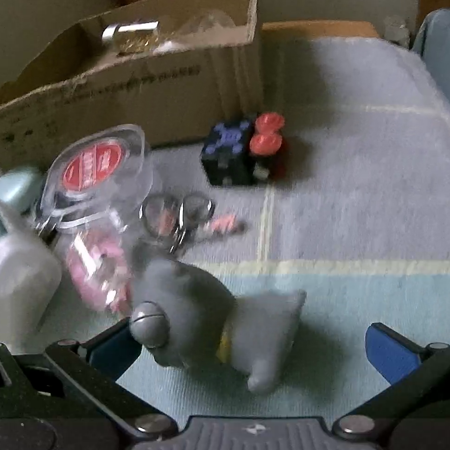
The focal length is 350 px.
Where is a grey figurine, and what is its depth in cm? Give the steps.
Pixel: (186, 317)
Edges: (133, 305), (291, 345)
Span in pixels = √((291 - 133)² + (345 - 305)²) = 163 px
Physical span ≈ 5.7 cm
Distance = focal length × physical span / span in pixels = 350 × 5.7 / 163 = 12.2 cm
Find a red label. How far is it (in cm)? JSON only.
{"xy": [98, 160], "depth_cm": 19.8}
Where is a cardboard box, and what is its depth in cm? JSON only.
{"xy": [78, 89], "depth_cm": 20.3}
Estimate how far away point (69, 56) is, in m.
0.348
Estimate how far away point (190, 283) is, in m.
0.113
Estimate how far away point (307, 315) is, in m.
0.166
